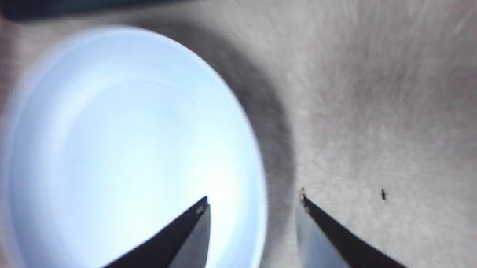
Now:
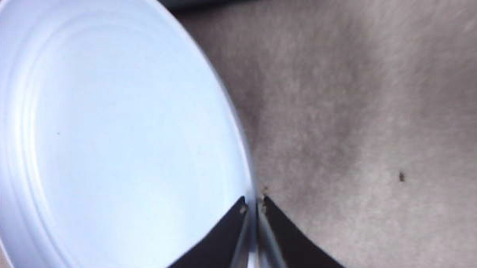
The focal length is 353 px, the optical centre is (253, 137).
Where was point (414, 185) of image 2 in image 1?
[397, 205]
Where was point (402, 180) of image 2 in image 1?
[384, 198]
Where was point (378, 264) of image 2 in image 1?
out of view
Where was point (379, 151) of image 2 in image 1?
[359, 166]
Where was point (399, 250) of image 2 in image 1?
out of view
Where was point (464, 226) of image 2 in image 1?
[451, 250]
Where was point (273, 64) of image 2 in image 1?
[243, 67]
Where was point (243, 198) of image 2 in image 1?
on the gripper
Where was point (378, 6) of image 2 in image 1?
[357, 4]
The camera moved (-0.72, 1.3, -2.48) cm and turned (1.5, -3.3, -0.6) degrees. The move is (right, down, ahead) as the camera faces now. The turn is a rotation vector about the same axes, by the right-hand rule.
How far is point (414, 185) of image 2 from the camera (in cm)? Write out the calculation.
Match in image 1: (397, 205)
Lens distortion: small
Without the rotation = (397, 205) rotated by (-1.5, 3.3, 0.6) degrees = (421, 218)
Disparity in y = 218 - 185 = 33 px
Pixels from centre = 218 - 137 = 81 px
Depth = (focal length * move down - pixels from centre * move ahead) / disparity = (353 * 1.3 - 81 * (-2.48)) / 33 = (458.9 - (-200.88)) / 33 = 659.78 / 33 = 20.0 cm
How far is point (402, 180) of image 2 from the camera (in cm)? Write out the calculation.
Match in image 1: (384, 198)
Lens distortion: small
Without the rotation = (384, 198) rotated by (-1.5, 3.3, 0.6) degrees = (408, 211)
Disparity in y = 211 - 180 = 31 px
Pixels from centre = 211 - 137 = 74 px
Depth = (focal length * move down - pixels from centre * move ahead) / disparity = (353 * 1.3 - 74 * (-2.48)) / 31 = (458.9 - (-183.52)) / 31 = 642.42 / 31 = 20.7 cm
